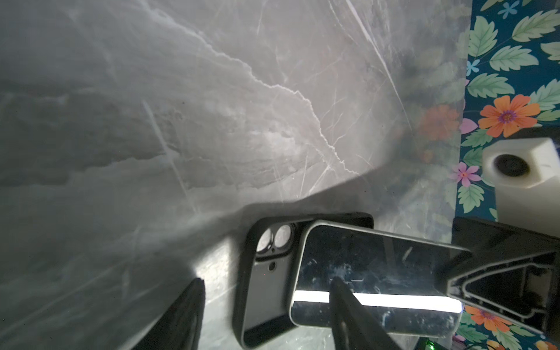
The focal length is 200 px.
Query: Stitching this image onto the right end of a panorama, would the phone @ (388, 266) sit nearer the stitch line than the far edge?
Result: no
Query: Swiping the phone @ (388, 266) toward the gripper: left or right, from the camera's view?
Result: left
